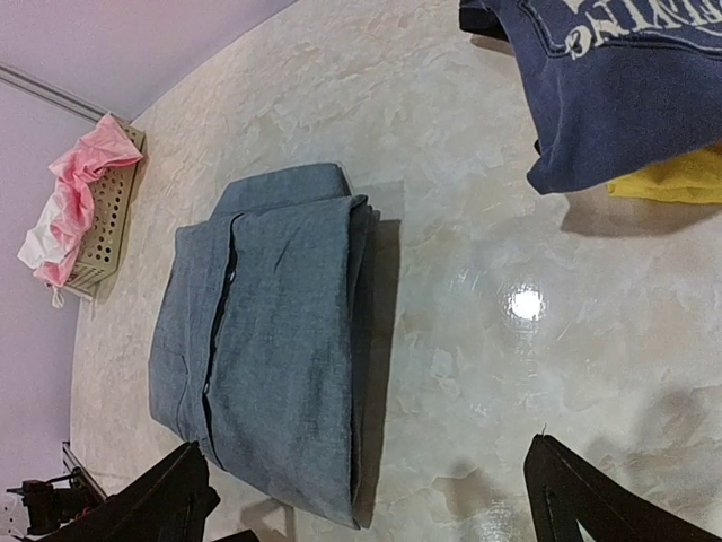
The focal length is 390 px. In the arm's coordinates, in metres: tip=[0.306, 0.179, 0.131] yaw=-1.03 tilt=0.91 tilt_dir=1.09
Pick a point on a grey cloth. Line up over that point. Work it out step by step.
Grey cloth: pixel (262, 339)
Going straight down, the gripper lands at: (493, 420)
Offset right in the picture ~ -0.135 m
Offset up in the picture ~ 0.054 m
Picture right, in the arm's axes = (cos(yaw), sin(yaw)) = (cos(-1.03), sin(-1.03)) = (0.515, -0.857)
Picture up, in the arm's axes = (-sin(yaw), cos(yaw)) = (0.857, 0.515)
Move = offset right * picture right + offset up * picture up = -0.135 * (0.515, -0.857) + 0.054 * (0.857, 0.515) = (-0.023, 0.144) m
Goal = tip + move = (0.306, 0.179) + (-0.023, 0.144) = (0.283, 0.323) m
Distance to move = sqrt((-0.023)**2 + 0.144**2) = 0.146 m
Lined up before the move (within 0.02 m)? 0.146 >= 0.02, so no
